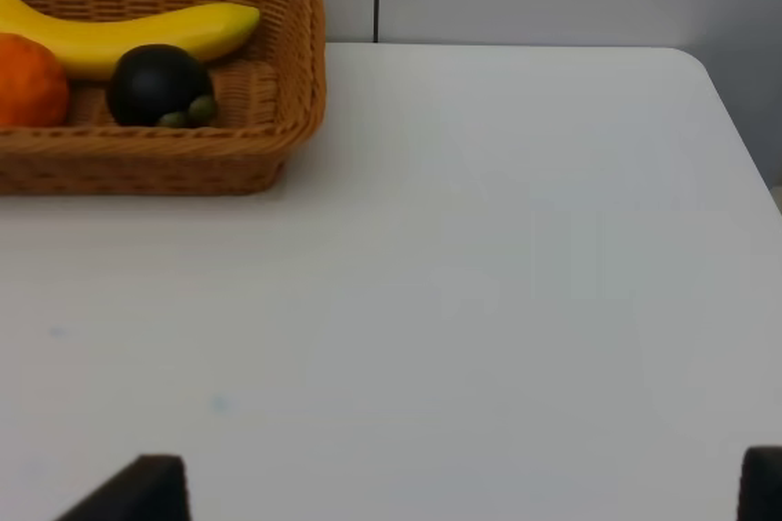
How far left or right of the fingertips is the light basket at <166, 167> (centimetres)? Leave out the unit. Positive means right.
-16.3
The light basket at <166, 167>: still ahead of the fingertips after they advance 50 cm in the direction they face?
No.
